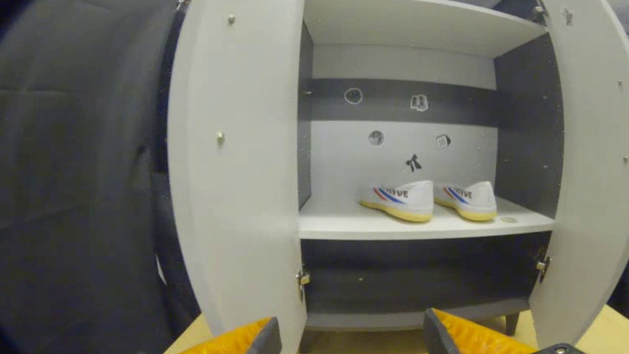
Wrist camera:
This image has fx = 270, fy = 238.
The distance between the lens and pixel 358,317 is 463 mm.
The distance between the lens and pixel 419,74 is 636 mm.
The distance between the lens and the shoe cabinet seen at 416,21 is 451 mm.
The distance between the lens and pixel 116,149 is 753 mm.
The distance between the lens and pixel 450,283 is 537 mm.
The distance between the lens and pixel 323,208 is 568 mm.
